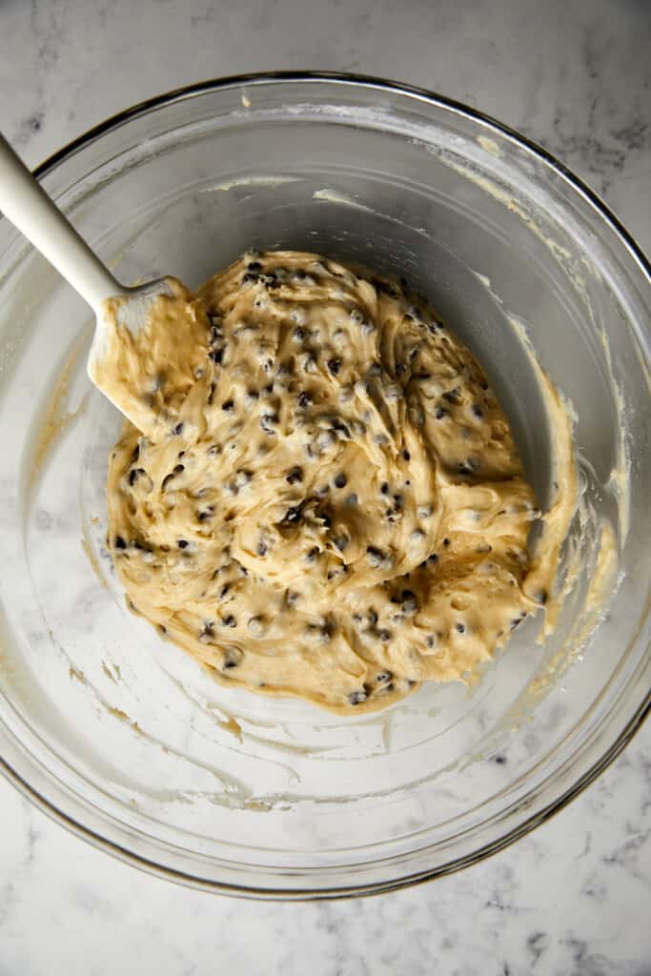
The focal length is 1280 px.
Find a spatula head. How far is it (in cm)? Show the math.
Pixel: (145, 350)
Edges: (129, 417), (160, 279)
Size in pixels = √((160 − 129)² + (417 − 279)²) = 141 px
Actual size ≈ 4.8 cm
Distance = focal length × actual size / size in pixels = 1280 × 4.8 / 141 = 43.6 cm
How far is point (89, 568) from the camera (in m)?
0.505
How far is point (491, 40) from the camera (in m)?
0.499
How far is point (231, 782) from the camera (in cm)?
50.2
